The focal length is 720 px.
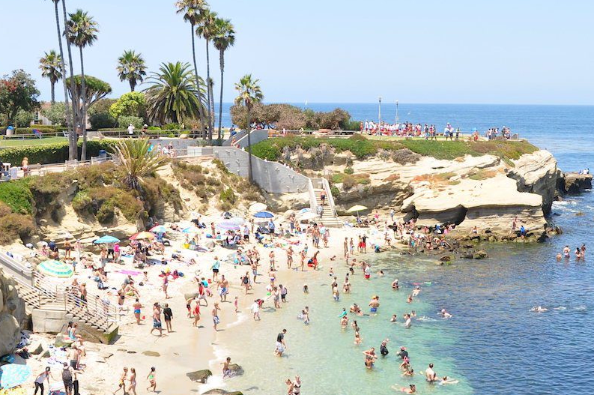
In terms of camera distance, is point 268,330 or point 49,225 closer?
point 268,330

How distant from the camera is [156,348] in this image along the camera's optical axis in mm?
32388

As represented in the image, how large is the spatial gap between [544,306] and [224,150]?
1215 inches

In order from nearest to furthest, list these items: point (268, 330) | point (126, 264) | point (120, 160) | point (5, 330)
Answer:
point (5, 330) → point (268, 330) → point (126, 264) → point (120, 160)

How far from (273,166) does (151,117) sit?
66.3ft

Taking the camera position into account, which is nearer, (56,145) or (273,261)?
(273,261)

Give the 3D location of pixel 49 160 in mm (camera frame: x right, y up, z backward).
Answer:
(-17288, 2681, -53920)

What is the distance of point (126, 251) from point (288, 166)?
80.4 ft

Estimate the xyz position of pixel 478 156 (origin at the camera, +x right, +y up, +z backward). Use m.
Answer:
(17.25, 3.90, -66.37)

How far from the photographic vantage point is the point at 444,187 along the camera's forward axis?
61456 millimetres

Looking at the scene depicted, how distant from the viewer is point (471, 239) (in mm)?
55375

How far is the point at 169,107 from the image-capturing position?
233 ft

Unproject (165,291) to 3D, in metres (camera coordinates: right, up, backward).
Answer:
(-6.68, -4.90, -39.08)

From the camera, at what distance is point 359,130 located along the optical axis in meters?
78.4

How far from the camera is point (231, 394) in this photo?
27200 millimetres

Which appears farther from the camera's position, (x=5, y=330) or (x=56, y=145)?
(x=56, y=145)

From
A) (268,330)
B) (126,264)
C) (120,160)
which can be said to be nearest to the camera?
(268,330)

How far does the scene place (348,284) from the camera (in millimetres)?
41538

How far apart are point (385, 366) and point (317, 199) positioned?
31583 millimetres

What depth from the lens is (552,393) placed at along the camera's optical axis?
27.2 m

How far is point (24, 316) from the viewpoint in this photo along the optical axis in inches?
1273

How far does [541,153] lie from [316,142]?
2314cm

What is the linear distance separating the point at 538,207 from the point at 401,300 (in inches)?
895
